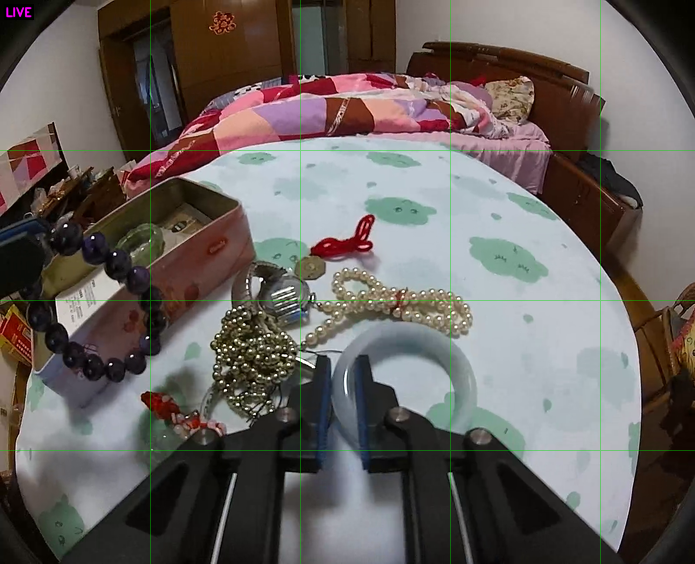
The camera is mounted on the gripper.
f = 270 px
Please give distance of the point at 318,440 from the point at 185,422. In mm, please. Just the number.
85
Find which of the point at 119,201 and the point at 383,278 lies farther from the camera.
point at 119,201
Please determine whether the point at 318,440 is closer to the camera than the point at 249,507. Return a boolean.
False
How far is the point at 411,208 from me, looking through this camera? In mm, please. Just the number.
233
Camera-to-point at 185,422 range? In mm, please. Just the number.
110
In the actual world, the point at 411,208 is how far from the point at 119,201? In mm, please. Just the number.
2476
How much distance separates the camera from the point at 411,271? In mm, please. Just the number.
183
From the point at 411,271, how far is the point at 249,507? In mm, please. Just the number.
170
